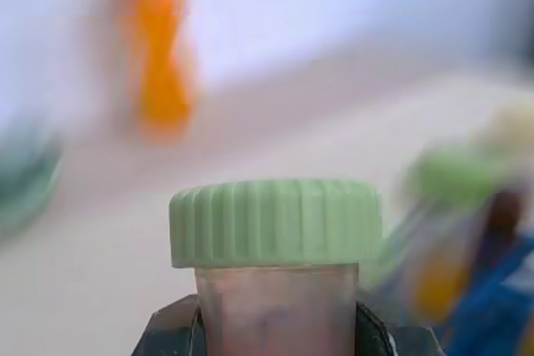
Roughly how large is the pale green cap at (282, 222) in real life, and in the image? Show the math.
Real size ~ 3.2 cm
Edges: (170, 225), (378, 220)
Size in pixels = sqrt((378 - 170)**2 + (225 - 220)**2) = 208 px
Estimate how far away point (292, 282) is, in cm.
7.9
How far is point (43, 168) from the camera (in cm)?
51.4
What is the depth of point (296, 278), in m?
0.079
